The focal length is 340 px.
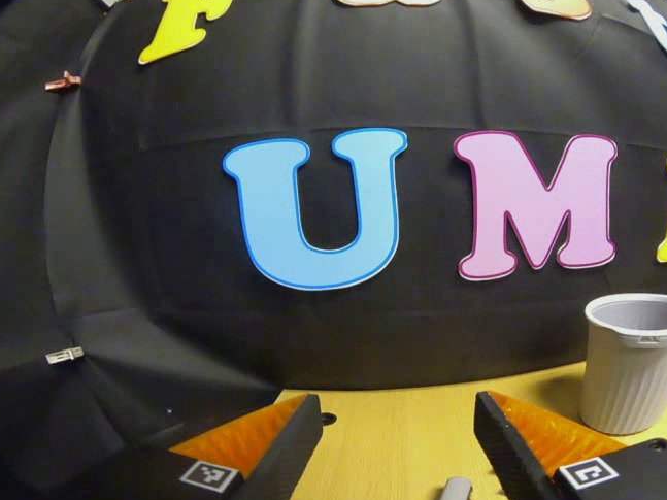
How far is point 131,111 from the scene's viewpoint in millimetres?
531

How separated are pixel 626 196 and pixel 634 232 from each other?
91 mm

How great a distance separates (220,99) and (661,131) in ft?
3.014

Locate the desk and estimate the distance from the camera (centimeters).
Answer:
[375,490], 37.1 centimeters

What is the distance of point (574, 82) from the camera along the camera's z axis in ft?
1.386

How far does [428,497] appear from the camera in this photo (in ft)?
1.099

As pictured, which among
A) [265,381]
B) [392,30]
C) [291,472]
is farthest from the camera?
[265,381]

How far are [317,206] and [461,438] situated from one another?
0.527 metres

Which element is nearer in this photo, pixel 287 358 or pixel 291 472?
pixel 291 472

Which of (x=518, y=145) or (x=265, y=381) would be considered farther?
(x=265, y=381)

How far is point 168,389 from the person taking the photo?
625 millimetres

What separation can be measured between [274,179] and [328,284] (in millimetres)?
214

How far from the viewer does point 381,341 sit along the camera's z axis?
58.3 cm

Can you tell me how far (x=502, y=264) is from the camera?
51.3 cm

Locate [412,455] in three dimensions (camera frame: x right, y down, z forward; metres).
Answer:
(0.116, 0.399, 0.448)

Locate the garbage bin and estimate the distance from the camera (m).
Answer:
(641, 361), 0.283 m

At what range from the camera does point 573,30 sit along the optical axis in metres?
0.393

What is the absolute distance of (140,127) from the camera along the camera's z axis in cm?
53.4

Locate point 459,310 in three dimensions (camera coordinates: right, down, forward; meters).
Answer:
(0.221, 0.125, 0.545)
